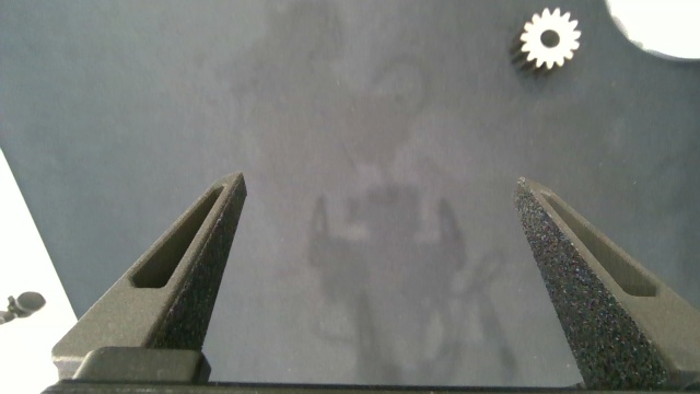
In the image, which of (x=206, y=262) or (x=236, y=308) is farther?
(x=236, y=308)

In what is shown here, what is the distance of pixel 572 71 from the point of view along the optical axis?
28.4 cm

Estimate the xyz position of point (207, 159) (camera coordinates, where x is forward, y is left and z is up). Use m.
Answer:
(0.310, 0.125, 0.033)

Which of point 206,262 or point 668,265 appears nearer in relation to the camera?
point 206,262

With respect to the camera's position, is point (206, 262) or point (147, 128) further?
point (147, 128)

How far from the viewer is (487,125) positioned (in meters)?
0.292

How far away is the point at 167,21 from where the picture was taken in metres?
0.303

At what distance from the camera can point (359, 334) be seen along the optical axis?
1.024 ft

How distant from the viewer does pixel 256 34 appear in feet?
0.981

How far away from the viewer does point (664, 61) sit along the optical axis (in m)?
0.279

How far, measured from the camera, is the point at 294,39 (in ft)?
0.975

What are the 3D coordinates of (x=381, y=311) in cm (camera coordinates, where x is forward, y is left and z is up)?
(30.9, -2.7, -10.0)

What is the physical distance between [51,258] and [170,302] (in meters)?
0.349

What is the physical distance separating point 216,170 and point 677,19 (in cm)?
38.6

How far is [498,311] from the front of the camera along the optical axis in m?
0.302

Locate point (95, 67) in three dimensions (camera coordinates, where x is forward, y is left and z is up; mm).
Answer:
(311, 225, 114)

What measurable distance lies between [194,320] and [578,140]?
312mm

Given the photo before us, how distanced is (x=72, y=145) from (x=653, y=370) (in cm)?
40.4

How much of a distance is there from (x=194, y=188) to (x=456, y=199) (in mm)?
228

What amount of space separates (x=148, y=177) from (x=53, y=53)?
0.139 meters

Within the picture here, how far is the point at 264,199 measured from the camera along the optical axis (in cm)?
31.0
